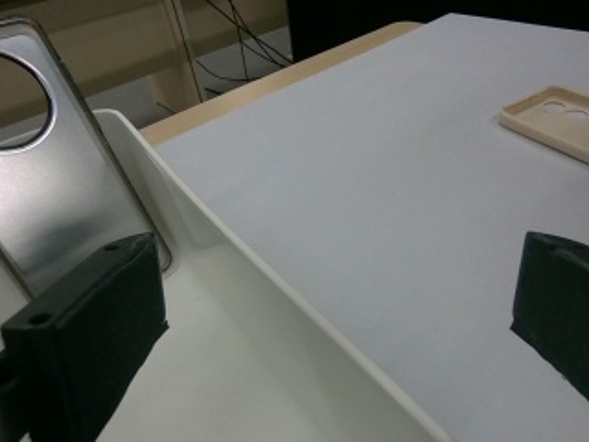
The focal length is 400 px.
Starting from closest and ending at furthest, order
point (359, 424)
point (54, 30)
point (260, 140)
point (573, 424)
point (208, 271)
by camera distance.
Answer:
point (359, 424) → point (573, 424) → point (208, 271) → point (260, 140) → point (54, 30)

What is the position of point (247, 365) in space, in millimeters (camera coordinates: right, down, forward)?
(-24, 75, 209)

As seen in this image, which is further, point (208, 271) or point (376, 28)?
point (376, 28)

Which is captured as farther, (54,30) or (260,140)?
(54,30)

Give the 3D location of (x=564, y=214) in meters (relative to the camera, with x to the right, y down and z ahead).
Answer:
(0.183, -0.004, 0.264)

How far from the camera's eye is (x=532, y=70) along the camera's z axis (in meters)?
0.425

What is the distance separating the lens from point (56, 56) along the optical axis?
0.229m

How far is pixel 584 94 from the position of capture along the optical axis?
1.178ft

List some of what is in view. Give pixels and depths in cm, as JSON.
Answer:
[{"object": "grey metal plate", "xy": [28, 174], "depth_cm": 22.4}]

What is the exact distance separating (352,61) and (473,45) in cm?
15.5

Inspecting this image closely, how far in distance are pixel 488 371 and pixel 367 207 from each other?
0.140 m

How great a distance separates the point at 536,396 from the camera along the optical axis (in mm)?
178

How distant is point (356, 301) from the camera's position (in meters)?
0.233

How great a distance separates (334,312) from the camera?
22.9 centimetres

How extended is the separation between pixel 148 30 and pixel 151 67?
0.439 feet

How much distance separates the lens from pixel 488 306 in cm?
21.8

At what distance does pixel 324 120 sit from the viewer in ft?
1.322

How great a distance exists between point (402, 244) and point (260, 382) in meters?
0.126
